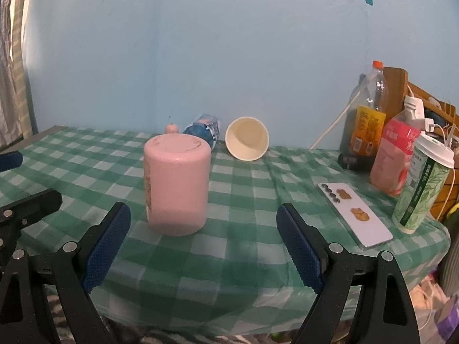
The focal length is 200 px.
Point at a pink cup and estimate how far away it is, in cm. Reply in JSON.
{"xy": [177, 185], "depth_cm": 18.4}
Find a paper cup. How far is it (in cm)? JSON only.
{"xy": [247, 139], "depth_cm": 44.2}
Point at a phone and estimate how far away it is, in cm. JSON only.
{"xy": [354, 214], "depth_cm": 22.9}
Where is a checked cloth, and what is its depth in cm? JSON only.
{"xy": [239, 234], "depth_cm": 21.3}
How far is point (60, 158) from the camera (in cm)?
34.4
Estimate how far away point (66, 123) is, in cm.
54.5
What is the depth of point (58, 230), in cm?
18.0
